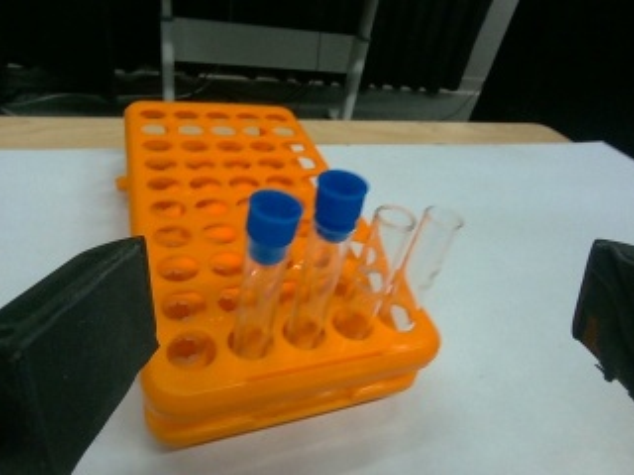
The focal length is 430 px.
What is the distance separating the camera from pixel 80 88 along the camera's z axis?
1.573 m

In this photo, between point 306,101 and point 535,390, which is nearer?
point 535,390

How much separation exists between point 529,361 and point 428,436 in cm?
9.1

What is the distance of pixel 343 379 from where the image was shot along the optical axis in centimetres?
17.6

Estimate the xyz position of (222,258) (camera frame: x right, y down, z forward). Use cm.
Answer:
(-4.5, 1.0, 20.6)

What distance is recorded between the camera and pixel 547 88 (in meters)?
1.229

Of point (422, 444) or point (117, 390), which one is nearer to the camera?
point (117, 390)

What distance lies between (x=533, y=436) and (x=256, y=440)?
139 millimetres

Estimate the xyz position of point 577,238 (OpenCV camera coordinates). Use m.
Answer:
(0.229, 0.001, 0.374)

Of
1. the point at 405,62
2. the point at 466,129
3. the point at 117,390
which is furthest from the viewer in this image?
the point at 405,62

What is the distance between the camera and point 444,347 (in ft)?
0.817

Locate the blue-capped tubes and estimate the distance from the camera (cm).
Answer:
[325,270], 15.1 cm

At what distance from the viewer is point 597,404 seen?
23.7cm

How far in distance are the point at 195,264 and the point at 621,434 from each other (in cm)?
23.8

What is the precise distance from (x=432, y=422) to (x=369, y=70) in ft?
7.644

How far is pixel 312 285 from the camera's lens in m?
0.157

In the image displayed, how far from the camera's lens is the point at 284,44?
1.652 m

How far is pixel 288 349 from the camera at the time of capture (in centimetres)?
17.1
